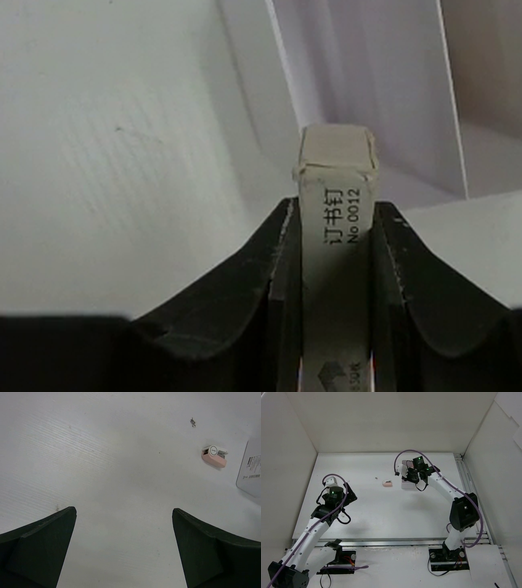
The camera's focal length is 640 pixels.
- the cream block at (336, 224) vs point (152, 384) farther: the cream block at (336, 224)
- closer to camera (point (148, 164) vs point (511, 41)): point (511, 41)
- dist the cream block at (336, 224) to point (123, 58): 157 millimetres
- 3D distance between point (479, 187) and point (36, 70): 171 millimetres
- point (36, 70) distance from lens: 246 millimetres
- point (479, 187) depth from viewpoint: 223 millimetres
